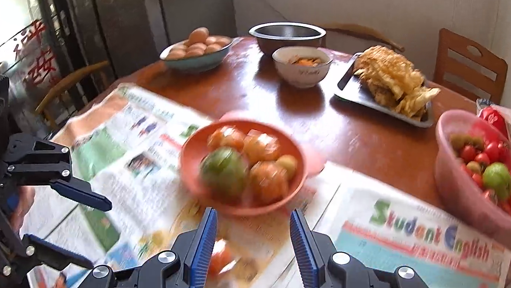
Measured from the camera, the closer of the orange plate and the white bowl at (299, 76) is the orange plate.
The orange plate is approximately 144 mm in width.
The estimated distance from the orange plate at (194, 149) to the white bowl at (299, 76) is 231 mm.
